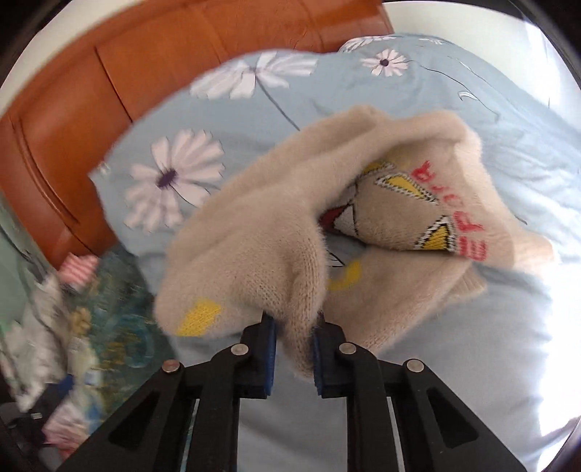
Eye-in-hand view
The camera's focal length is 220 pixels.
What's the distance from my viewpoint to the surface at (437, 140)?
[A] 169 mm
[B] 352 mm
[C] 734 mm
A
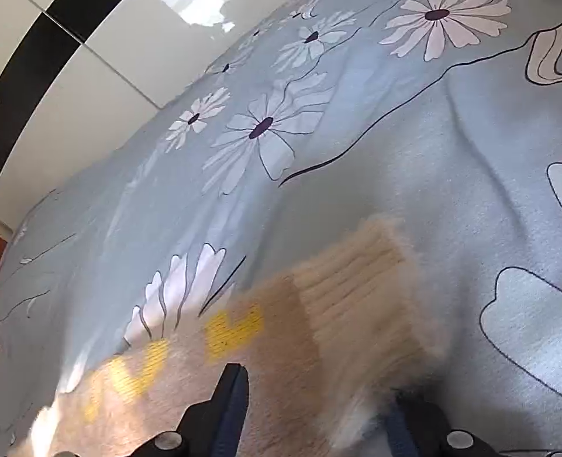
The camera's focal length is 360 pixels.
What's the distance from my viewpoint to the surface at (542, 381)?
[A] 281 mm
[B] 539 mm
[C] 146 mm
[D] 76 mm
D
